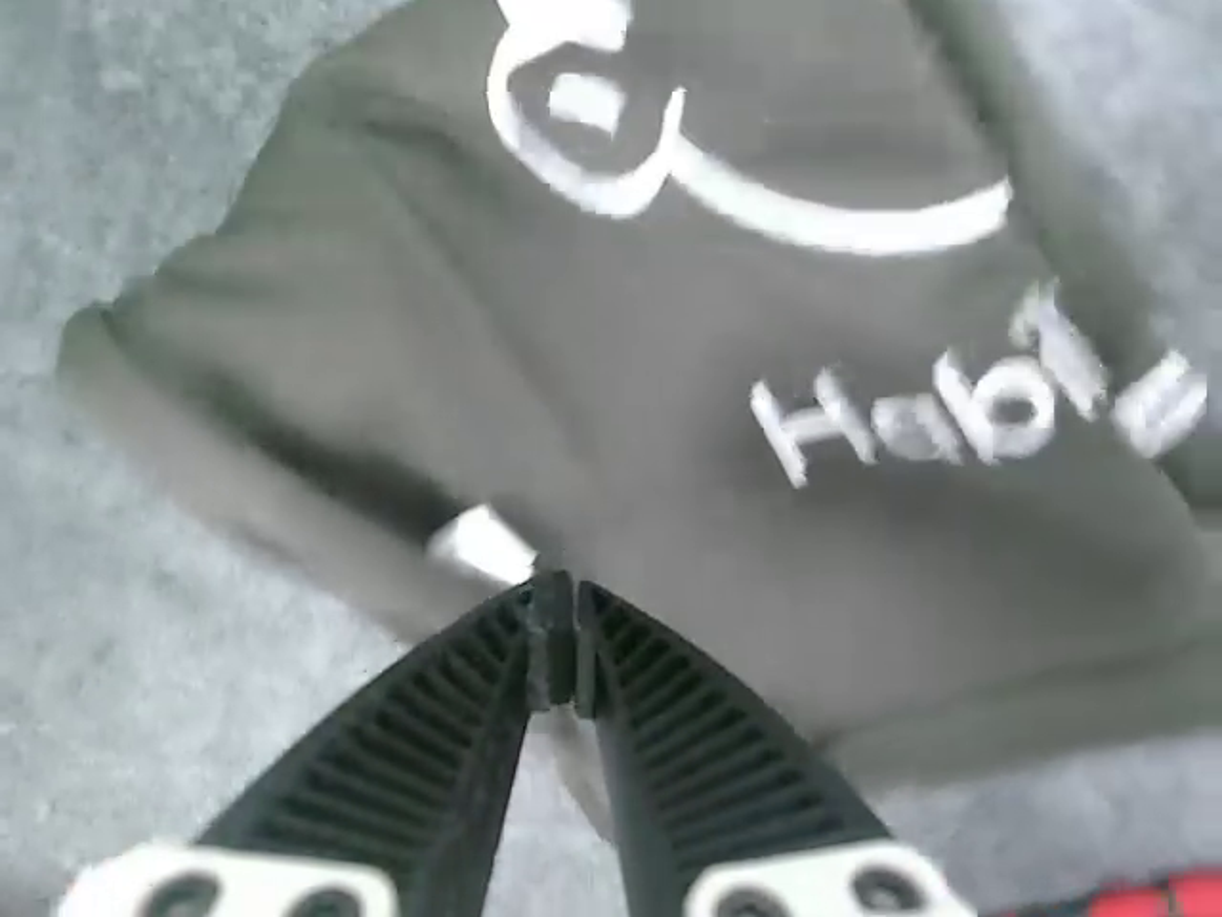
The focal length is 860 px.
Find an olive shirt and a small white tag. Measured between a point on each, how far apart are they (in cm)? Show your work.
Olive shirt: at (575, 365), depth: about 16.9 cm
Small white tag: at (487, 545), depth: about 16.9 cm
Offset in the image plane: about 3.9 cm
Depth offset = 16.9 - 16.9 = 0.0 cm
Straight-line distance = sqrt(offset in the image plane^2 + depth offset^2) = sqrt(3.9^2 + 0.0^2) = 3.9 cm
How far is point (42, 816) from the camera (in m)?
0.22
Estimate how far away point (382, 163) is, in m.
0.15
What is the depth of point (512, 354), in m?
0.17
